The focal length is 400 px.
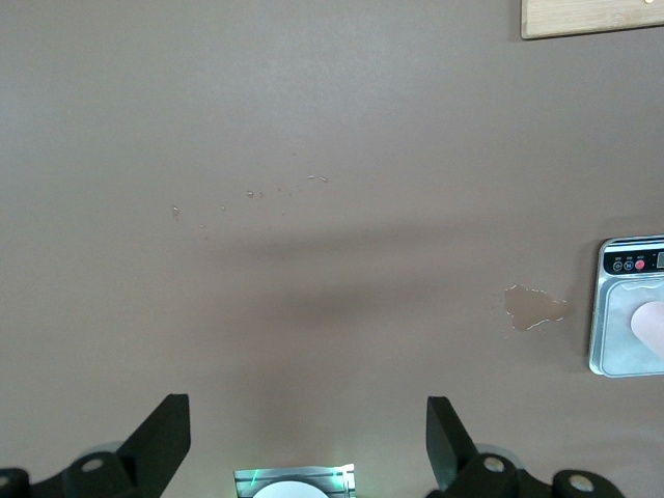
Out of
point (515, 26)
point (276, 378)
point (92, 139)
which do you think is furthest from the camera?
point (276, 378)

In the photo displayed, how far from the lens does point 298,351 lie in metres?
0.58

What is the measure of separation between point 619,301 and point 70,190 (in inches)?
29.19

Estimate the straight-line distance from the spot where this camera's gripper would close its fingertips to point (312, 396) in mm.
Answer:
466

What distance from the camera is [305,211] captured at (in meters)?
0.53

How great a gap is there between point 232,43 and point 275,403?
19.52 inches

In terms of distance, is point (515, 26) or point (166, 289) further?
point (166, 289)

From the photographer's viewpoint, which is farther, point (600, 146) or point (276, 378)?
point (276, 378)

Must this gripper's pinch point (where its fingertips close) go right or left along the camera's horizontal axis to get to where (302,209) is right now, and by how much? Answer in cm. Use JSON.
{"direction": "left", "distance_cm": 3.3}

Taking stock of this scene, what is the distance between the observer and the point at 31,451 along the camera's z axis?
0.63 m

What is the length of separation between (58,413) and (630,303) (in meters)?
0.84

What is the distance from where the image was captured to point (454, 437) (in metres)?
0.12

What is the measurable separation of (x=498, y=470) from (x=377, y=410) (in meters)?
0.54

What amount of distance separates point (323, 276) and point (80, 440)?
472 mm

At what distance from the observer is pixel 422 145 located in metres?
0.51

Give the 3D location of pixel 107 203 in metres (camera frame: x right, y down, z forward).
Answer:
(-0.300, -0.066, 0.526)

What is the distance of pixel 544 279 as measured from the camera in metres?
0.55

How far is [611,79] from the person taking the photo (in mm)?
484

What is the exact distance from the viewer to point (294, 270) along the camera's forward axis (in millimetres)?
550

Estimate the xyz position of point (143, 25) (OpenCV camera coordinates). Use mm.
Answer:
(-225, -269, 469)

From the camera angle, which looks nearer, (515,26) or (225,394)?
(515,26)

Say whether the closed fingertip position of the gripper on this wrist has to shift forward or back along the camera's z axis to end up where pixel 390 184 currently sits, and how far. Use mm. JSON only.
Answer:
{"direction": "forward", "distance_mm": 355}

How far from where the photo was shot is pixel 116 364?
590 millimetres

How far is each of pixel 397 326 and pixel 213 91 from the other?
1.290ft

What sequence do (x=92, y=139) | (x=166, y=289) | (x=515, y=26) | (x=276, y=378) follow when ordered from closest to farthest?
(x=515, y=26), (x=92, y=139), (x=166, y=289), (x=276, y=378)

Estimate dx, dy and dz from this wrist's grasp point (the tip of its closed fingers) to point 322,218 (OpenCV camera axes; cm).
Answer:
(-0.7, -10.9, 36.7)

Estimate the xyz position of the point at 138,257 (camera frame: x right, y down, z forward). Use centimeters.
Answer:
(-26.8, 0.6, 54.6)
